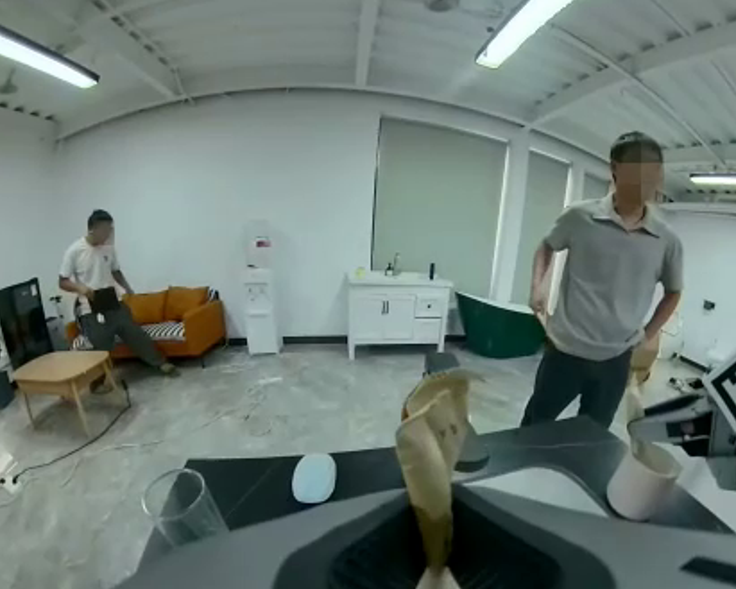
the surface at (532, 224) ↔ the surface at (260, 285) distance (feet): 10.4
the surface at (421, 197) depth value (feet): 9.8
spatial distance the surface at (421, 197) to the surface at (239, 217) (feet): 6.3
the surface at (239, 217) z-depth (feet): 9.2
